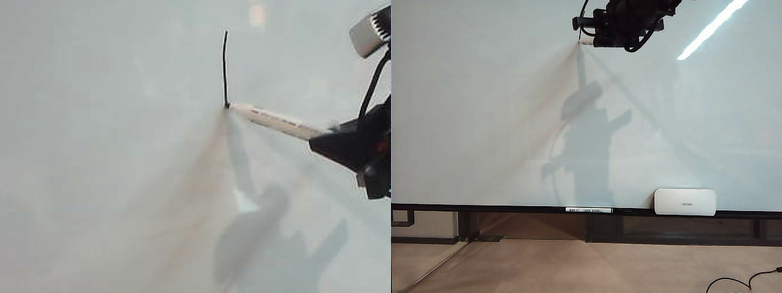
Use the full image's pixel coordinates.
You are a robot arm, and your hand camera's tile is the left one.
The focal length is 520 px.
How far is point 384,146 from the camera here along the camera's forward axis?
0.361 m

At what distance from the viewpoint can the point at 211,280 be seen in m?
0.527

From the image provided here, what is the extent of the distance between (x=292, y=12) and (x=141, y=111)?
0.579ft

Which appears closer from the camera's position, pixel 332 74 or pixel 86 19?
pixel 86 19

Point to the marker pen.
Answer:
(273,121)

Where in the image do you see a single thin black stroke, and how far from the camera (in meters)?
[223,68], 0.498 meters

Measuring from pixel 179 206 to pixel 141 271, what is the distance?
0.071 meters

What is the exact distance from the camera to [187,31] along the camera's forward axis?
0.482m

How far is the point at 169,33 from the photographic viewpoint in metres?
0.477

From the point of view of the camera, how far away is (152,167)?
19.34 inches

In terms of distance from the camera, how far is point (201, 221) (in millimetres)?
514

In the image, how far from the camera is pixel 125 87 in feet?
1.552

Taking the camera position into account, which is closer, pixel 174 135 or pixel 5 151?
pixel 5 151

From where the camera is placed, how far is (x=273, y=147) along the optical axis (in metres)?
0.527

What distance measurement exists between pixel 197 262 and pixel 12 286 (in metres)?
0.167

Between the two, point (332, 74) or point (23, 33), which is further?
point (332, 74)

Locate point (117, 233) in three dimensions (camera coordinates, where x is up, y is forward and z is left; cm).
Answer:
(-8.0, 49.0, 7.1)

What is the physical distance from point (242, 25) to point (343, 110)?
143mm

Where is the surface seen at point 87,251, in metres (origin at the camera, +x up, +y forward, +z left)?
(-0.095, 0.484, 0.097)
